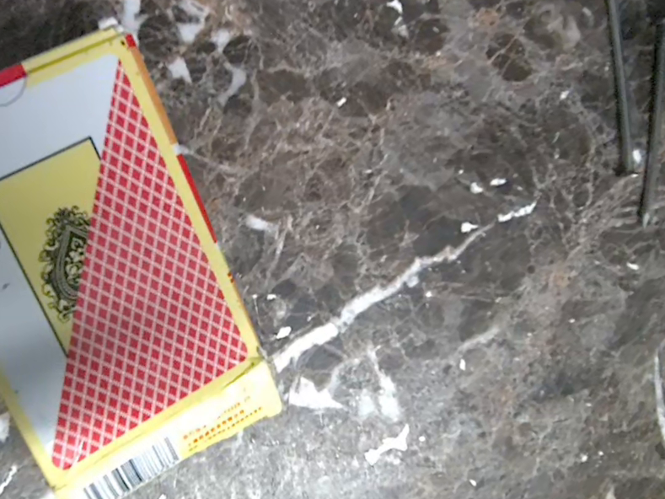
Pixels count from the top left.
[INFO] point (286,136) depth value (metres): 0.178
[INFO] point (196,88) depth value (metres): 0.165
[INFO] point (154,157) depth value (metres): 0.141
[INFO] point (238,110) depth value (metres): 0.171
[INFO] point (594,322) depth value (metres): 0.241
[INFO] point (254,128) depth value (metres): 0.173
